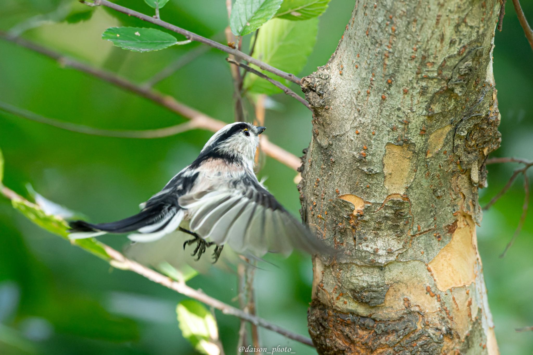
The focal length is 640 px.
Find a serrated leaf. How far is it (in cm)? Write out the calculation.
Position in the image: (56, 226)
Edges: (12, 199), (108, 257)
Size in pixels = √((108 - 12)² + (257 - 199)²) = 112 px
Actual size ≈ 6.3 cm
Distance from the camera = focal length × actual size / size in pixels = 640 × 6.3 / 112 = 36.0 cm
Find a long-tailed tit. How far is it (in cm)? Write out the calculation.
Position in the image: (217, 205)
Edges: (72, 222), (321, 241)
Size in pixels = √((321 - 72)² + (241 - 222)²) = 250 px
Actual size ≈ 13.2 cm
Distance from the camera = focal length × actual size / size in pixels = 640 × 13.2 / 250 = 33.8 cm
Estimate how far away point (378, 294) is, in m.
0.297
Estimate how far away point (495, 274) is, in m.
0.491
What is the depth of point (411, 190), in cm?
28.5
